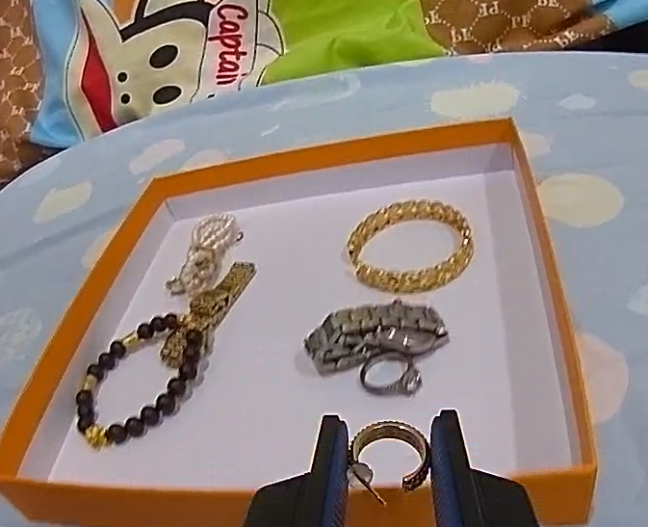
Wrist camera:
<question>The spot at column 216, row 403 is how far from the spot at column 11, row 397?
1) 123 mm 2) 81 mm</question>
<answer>1</answer>
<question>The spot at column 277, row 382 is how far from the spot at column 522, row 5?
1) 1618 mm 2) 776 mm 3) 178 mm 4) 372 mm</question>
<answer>4</answer>
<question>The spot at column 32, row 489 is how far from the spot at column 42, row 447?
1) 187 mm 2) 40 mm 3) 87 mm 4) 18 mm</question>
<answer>2</answer>
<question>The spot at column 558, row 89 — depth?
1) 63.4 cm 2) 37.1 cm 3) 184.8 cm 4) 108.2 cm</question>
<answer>2</answer>
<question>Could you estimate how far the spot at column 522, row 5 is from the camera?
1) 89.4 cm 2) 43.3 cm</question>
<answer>2</answer>
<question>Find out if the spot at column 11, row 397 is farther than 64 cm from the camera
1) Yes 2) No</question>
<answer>2</answer>
